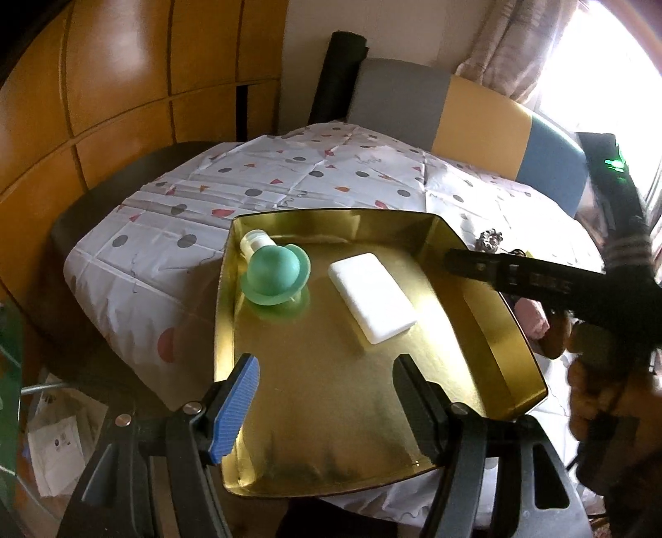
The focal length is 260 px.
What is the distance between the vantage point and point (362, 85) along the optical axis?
2.615ft

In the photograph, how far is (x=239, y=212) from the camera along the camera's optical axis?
14.38 inches

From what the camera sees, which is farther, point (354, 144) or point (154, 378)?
point (354, 144)

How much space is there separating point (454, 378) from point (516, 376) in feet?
0.238

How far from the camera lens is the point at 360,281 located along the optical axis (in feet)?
0.848

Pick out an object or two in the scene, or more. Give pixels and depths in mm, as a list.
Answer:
- gold tray (331, 431): 182 mm
- green dome-shaped soft toy (275, 275): 239 mm
- dotted white tablecloth (290, 182): 441 mm
- white foam block (372, 302): 243 mm

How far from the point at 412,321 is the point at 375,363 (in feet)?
0.179

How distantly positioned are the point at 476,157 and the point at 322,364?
1011 mm

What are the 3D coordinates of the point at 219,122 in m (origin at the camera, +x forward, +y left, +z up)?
(0.849, 0.454, 0.713)

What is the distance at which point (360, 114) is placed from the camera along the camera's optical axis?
866mm

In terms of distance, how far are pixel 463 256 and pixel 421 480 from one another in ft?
0.603

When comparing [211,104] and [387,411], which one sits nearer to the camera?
[387,411]

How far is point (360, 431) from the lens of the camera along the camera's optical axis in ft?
0.604

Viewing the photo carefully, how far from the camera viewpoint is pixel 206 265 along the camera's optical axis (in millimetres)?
286

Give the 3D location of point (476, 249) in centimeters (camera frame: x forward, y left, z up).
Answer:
(37.1, -25.4, 6.6)

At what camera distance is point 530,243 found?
454 millimetres

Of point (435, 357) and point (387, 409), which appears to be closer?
point (387, 409)

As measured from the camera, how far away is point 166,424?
6.7 cm
